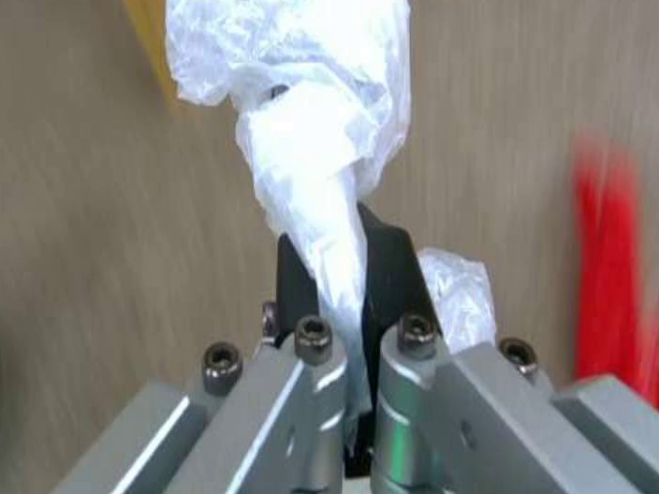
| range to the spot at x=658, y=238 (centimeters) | 35 |
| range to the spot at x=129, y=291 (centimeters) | 41 |
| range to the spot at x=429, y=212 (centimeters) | 39 |
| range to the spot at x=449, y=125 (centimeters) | 42 |
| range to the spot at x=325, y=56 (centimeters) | 13 |
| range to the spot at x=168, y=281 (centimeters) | 40 |
